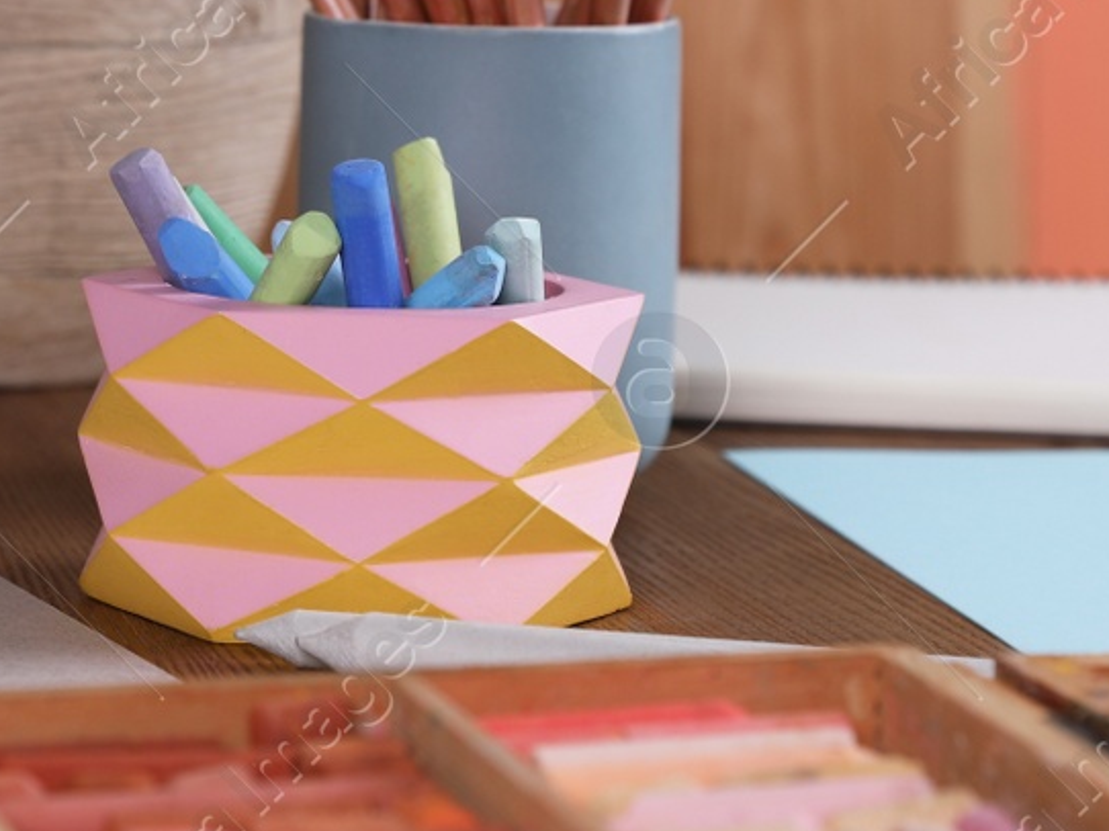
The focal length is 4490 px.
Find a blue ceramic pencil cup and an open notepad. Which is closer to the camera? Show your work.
Blue ceramic pencil cup: at (524, 148), depth ≈ 102.3 cm
Open notepad: at (1054, 359), depth ≈ 112.9 cm
Comparison: 102.3 < 112.9
Closer to the camera: blue ceramic pencil cup
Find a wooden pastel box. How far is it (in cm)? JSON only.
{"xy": [359, 457], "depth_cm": 89.7}
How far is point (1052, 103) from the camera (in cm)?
159.0
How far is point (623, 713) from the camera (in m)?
0.766
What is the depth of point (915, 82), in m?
1.571
